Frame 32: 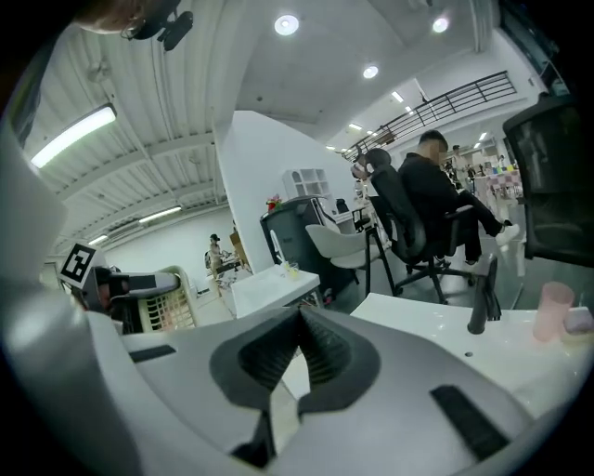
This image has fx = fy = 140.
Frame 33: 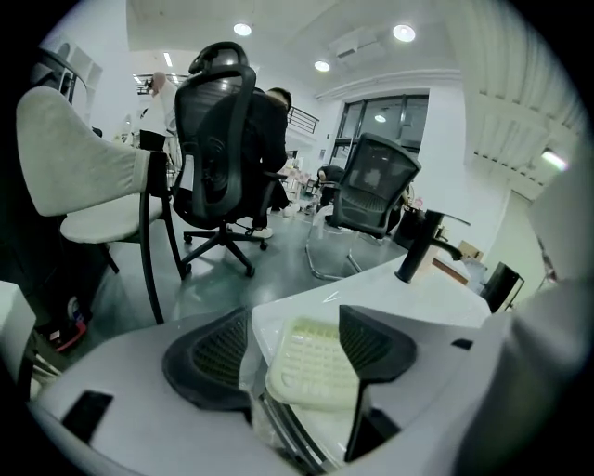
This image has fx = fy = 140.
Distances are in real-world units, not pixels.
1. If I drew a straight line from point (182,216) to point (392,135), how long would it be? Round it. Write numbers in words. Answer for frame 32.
Seven hundred ninety-six centimetres
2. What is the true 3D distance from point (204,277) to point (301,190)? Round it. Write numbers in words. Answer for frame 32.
Three hundred eighty-eight centimetres
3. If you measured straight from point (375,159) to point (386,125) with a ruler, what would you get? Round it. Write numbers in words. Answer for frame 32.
Five hundred eighty-five centimetres
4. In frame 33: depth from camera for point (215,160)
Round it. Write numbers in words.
Fifty-two centimetres
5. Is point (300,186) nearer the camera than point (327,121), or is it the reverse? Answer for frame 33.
Point (300,186)
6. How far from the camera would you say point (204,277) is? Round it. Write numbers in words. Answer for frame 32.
Three hundred eighty-one centimetres
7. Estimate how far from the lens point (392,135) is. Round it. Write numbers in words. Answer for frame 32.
Four hundred fourteen centimetres
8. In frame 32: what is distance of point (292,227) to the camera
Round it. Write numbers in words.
One hundred twenty-six centimetres
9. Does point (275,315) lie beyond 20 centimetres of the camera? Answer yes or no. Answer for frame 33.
No
